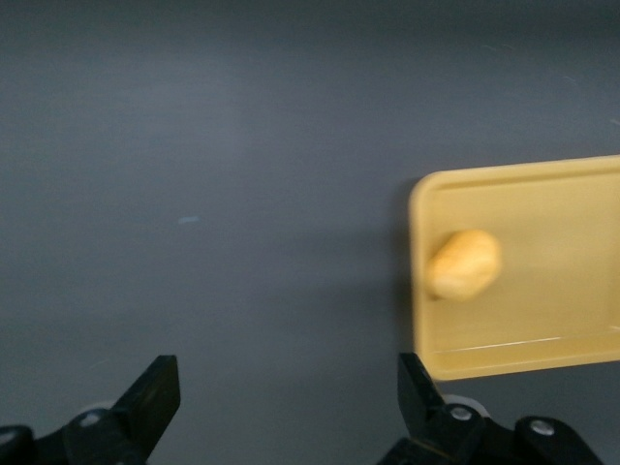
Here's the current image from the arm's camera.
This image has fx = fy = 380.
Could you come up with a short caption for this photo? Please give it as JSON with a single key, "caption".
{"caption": "A rounded, pale yellow-orange item in a shallow tray, seen from above between two dark gripper fingers"}
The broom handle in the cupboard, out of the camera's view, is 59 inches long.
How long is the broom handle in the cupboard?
59 inches
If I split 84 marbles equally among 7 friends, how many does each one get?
Each friend gets 12 marbles.
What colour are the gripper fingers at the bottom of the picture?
Black
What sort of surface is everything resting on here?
Everything is resting on a plain, dark grey surface with a few small light marks.
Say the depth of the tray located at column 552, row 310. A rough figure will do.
491 mm.
